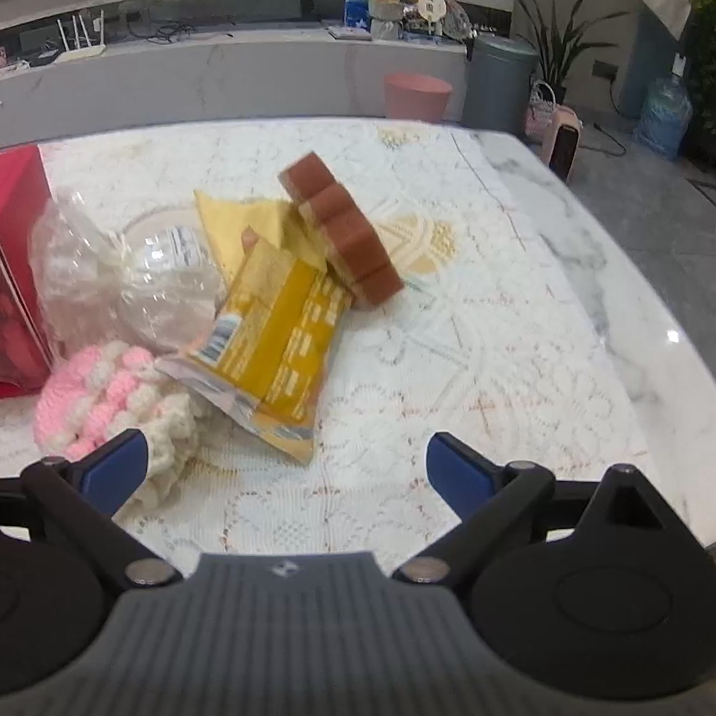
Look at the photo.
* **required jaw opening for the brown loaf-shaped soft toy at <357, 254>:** 2.8cm
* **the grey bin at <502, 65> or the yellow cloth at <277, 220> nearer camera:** the yellow cloth
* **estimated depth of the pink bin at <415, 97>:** 126.4cm
